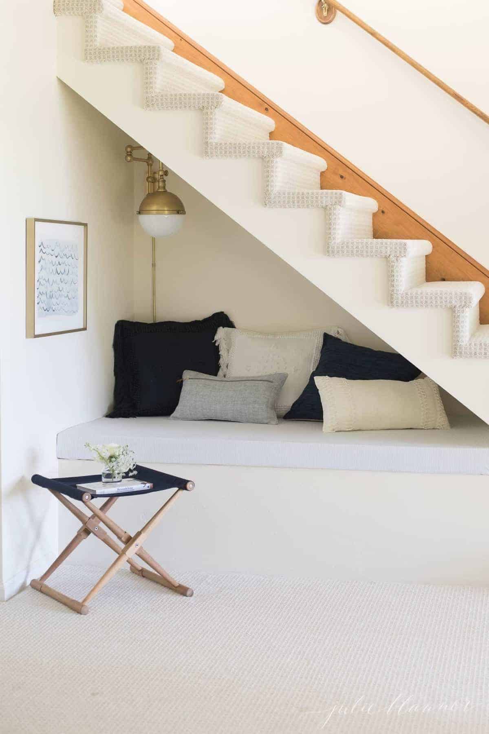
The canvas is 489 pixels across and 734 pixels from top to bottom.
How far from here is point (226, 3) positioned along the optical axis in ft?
15.2

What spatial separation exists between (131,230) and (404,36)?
179 centimetres

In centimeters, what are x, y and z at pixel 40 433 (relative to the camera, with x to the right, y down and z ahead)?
(-91, 30, 386)

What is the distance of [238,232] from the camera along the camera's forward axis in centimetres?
484

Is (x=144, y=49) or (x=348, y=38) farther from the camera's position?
(x=348, y=38)

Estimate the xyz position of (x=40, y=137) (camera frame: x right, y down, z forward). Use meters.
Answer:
(-0.89, -0.99, 3.77)

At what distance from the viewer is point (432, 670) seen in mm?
3014

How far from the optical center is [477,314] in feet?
13.3

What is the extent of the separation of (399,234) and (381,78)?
888 millimetres

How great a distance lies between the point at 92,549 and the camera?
13.3 ft

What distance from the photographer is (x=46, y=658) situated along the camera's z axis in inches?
121

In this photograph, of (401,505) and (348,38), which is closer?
(401,505)

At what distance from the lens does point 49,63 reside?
382 cm

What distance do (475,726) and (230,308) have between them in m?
2.79

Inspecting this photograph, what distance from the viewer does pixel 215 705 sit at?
2760mm

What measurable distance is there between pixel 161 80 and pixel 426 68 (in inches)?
56.7

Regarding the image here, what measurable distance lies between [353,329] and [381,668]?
2166 millimetres

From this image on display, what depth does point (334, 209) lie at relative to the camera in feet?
12.0

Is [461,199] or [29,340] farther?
[461,199]

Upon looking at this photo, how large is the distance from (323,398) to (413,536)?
2.59 feet

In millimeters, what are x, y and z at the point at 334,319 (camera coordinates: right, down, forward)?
(496, -260, 4805)
